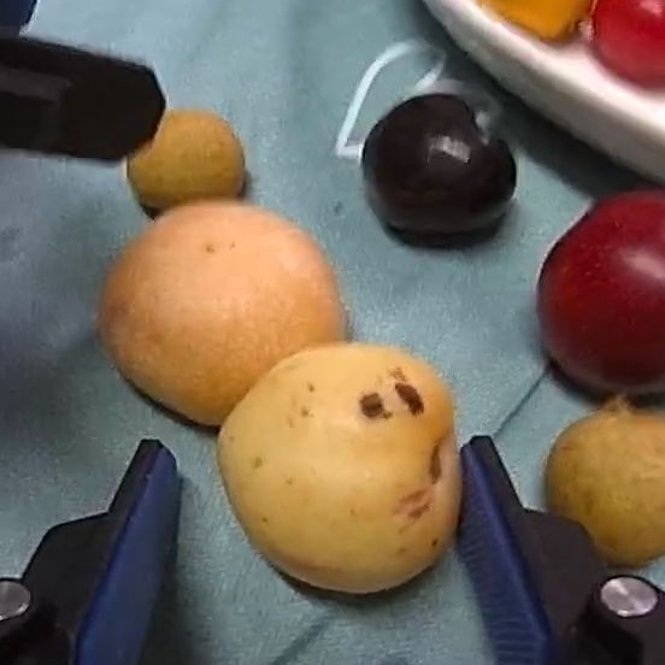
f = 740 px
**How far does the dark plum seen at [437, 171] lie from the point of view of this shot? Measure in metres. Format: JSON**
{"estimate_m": 0.155}

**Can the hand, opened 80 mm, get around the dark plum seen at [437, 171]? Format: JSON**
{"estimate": true}

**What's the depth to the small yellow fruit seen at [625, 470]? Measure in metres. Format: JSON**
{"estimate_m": 0.110}

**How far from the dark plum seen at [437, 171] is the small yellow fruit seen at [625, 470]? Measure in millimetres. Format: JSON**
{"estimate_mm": 74}

